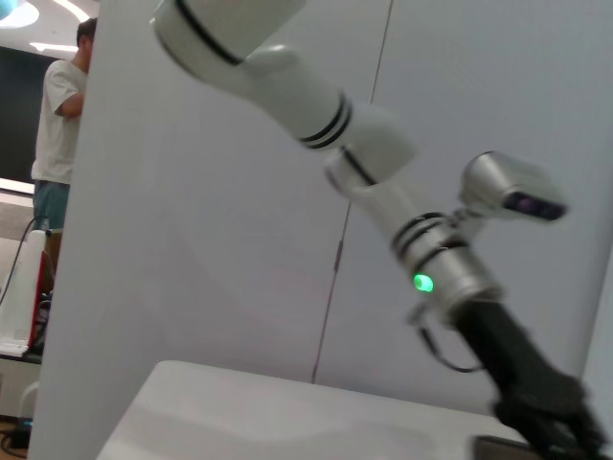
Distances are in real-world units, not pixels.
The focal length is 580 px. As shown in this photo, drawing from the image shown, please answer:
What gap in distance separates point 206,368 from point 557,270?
48.2 centimetres

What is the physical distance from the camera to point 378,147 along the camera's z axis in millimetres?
538

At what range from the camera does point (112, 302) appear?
767mm

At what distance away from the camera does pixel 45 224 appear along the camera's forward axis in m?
1.851

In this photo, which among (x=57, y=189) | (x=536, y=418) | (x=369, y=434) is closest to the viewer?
(x=536, y=418)

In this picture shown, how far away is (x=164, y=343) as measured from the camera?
2.540 feet

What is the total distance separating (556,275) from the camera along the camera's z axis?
779 millimetres

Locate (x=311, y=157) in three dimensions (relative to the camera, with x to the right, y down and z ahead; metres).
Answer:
(-0.002, -0.097, 0.755)

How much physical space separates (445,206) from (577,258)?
0.189 meters

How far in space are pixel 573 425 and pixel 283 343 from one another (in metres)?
0.423

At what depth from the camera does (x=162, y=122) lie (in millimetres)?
748

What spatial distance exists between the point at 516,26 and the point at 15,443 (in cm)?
164.5

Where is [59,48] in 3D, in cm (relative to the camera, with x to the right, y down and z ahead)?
(-151.2, -109.7, 350.1)

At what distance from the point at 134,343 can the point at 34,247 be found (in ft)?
3.288

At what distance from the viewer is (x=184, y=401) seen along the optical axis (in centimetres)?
64.3

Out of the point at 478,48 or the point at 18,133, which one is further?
the point at 18,133

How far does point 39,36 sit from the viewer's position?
11.474 ft

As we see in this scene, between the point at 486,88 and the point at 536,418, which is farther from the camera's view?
the point at 486,88

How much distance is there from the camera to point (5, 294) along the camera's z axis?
5.383 feet

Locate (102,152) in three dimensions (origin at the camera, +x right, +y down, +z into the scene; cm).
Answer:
(-27.0, -10.2, 75.0)

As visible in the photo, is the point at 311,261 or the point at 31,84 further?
the point at 31,84

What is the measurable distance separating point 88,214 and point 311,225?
0.290m

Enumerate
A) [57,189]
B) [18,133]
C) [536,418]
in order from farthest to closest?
[18,133], [57,189], [536,418]
